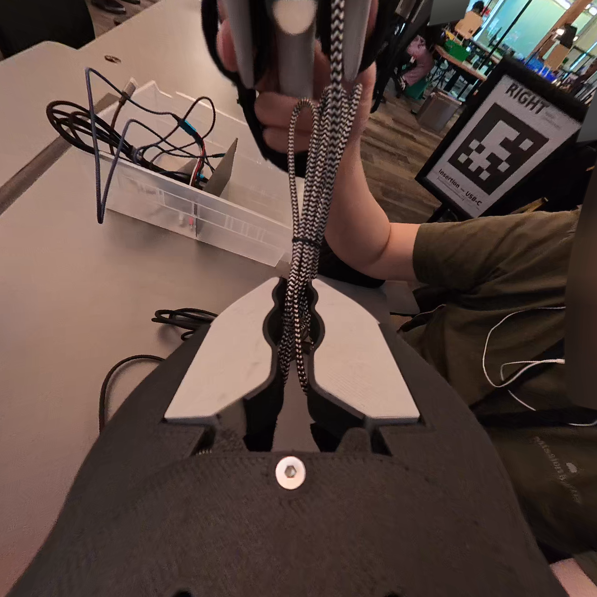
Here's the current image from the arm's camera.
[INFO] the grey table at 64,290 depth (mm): 293
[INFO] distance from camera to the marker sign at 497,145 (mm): 624
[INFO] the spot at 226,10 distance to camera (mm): 102
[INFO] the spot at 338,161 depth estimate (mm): 126
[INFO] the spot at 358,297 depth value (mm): 458
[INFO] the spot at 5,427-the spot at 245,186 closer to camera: spot at 5,427
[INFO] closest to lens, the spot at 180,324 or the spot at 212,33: spot at 212,33
